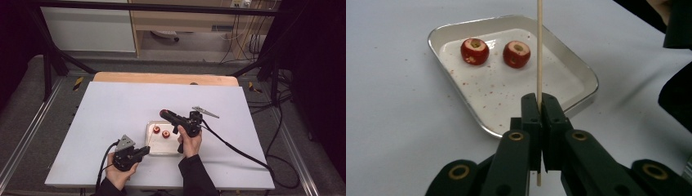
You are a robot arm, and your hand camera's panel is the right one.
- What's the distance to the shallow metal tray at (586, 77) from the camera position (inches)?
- Its depth is about 8.4 in.
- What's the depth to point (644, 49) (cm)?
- About 32.5 cm.
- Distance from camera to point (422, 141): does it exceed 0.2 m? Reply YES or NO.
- NO
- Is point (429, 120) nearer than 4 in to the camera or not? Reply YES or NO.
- NO
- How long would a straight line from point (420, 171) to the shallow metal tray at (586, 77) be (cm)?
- ~19.1 cm
